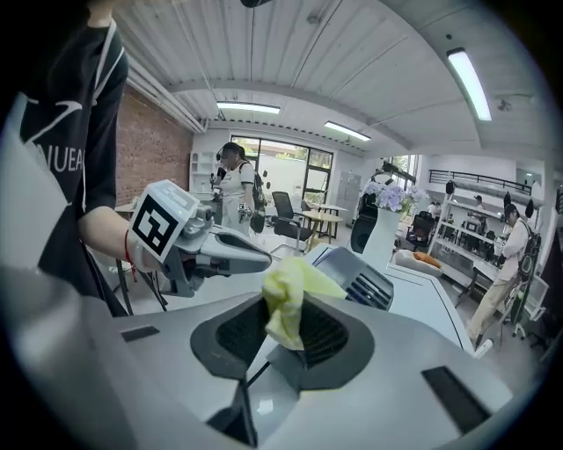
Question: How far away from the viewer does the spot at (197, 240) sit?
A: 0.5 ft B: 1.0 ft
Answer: A

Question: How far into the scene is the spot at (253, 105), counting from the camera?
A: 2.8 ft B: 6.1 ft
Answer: B

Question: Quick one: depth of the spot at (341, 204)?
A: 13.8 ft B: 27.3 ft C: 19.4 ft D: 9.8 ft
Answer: A

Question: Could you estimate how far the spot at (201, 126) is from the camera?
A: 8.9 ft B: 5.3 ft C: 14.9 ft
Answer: A

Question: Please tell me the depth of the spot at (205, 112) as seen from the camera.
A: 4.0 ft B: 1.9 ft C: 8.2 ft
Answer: C

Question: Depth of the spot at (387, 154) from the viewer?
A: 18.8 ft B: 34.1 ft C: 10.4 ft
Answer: C

